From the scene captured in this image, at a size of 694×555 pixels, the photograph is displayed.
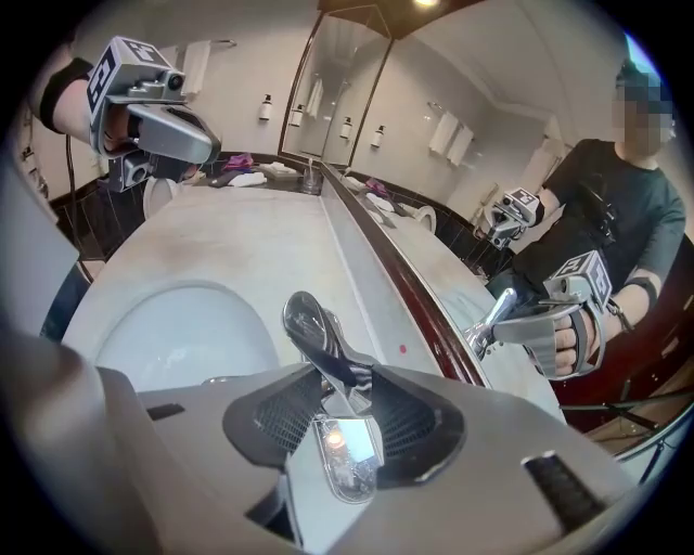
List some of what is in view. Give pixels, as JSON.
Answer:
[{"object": "curved chrome faucet lever", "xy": [309, 325]}]

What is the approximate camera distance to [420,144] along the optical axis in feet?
3.375

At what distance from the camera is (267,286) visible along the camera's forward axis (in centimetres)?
27.9

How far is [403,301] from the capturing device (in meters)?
0.197

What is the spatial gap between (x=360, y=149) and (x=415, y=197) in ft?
2.268

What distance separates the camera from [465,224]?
1361mm

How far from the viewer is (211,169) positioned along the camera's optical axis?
2.413 feet

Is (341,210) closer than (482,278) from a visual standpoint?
Yes

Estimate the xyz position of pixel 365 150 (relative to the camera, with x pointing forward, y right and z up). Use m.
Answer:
(1.040, 0.132, 0.985)

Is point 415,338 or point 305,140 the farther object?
point 305,140

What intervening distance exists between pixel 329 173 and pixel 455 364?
2.328 ft

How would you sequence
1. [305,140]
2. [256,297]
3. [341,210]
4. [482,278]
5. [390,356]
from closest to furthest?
[390,356] < [256,297] < [341,210] < [305,140] < [482,278]

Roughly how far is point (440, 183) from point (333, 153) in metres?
1.031

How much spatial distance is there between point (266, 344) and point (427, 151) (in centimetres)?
164.4

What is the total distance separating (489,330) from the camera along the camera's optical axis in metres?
0.196

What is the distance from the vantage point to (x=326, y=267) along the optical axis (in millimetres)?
364

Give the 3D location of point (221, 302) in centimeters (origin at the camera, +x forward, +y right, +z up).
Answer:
(23.2, -21.1, -3.7)

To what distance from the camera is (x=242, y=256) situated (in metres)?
0.311
